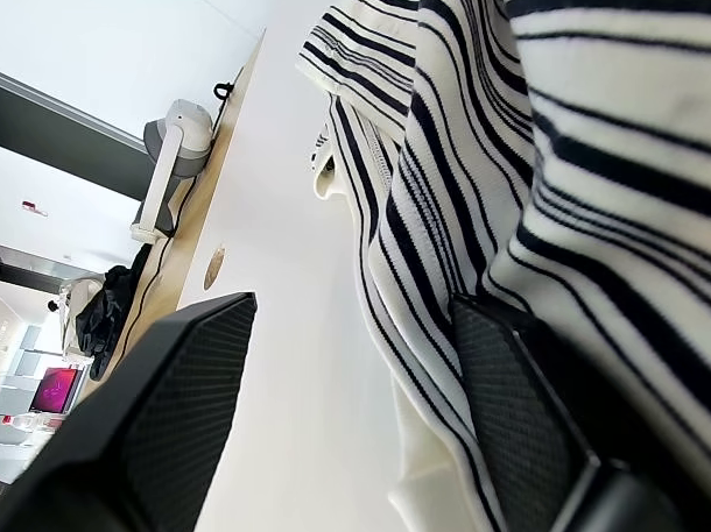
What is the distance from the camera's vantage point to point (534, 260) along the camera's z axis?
0.263ft

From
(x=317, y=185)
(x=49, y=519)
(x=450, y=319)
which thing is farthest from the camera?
(x=317, y=185)

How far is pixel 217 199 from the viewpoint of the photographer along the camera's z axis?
45.5 centimetres

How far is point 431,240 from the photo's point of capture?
10.4cm

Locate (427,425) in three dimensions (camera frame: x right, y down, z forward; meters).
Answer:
(0.018, 0.041, 0.089)

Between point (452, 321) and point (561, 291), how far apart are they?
29 mm

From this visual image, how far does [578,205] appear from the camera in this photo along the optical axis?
0.245ft

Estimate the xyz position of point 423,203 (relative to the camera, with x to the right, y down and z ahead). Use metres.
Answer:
(0.021, -0.019, 0.109)

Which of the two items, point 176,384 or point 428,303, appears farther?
point 428,303

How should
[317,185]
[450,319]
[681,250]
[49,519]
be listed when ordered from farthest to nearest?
[317,185], [450,319], [681,250], [49,519]

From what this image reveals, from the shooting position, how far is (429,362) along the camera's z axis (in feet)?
0.315

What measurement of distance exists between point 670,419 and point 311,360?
5.05 inches

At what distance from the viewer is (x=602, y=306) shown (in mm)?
68

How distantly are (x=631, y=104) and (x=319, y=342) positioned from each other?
132mm

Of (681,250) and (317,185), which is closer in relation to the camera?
(681,250)

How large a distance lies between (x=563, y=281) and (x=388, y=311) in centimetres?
4.7

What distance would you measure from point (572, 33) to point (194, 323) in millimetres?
98

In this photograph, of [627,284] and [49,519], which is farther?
[627,284]

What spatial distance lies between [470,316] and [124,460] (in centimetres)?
7.1

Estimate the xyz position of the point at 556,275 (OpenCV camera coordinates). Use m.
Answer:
(0.043, 0.002, 0.075)

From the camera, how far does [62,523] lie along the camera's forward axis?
4.3cm

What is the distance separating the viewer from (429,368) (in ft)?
0.313

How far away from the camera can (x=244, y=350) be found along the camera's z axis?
3.60 inches
